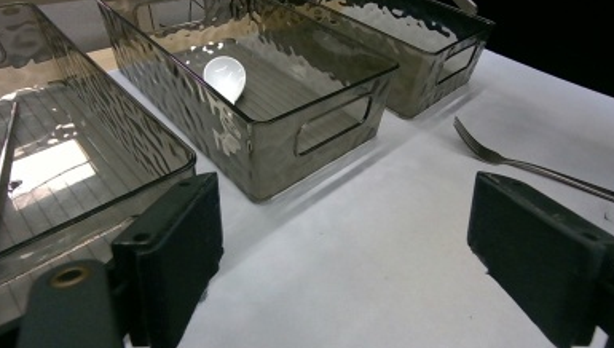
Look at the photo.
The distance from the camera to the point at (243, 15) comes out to 42.2 centimetres.
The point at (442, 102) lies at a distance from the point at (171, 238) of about 39.3 centimetres.
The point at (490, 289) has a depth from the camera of 23.0 centimetres.
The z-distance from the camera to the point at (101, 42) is 48.1 centimetres.
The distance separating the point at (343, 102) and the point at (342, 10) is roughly 35.1 centimetres.
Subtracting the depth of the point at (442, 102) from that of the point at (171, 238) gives -33.2 centimetres.
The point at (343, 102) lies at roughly 26.0 centimetres from the camera.
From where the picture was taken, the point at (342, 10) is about 54.3 centimetres away.
